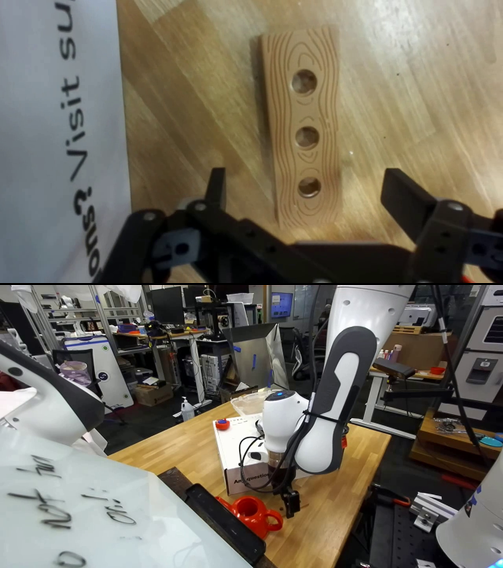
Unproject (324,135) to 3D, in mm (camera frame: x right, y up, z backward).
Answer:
(39, 4, -153)

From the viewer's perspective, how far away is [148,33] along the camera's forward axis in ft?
0.481

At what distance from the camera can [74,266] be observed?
11.6 centimetres

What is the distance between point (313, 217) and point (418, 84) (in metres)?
0.094

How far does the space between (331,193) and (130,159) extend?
0.385ft

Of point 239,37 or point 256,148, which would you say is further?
point 256,148

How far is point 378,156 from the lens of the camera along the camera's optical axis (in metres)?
0.170

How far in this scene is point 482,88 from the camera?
0.161 meters

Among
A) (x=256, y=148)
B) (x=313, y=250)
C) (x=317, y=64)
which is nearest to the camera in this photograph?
(x=313, y=250)

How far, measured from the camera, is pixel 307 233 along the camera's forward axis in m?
0.186

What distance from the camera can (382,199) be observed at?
160 millimetres

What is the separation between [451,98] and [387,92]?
38 millimetres

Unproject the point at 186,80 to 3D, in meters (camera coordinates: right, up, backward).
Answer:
(-0.035, 0.033, -0.154)

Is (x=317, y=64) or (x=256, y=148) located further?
(x=256, y=148)

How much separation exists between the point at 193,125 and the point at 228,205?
0.054 meters

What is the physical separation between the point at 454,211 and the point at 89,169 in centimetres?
14.8

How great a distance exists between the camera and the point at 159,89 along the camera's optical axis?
0.510 ft

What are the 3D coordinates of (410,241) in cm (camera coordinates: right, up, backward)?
(10.6, -6.6, -19.2)

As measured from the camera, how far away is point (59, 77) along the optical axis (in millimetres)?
98

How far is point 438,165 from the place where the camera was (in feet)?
0.572

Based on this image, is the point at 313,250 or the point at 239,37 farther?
the point at 239,37

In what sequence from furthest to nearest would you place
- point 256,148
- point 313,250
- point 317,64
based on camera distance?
point 256,148 → point 317,64 → point 313,250
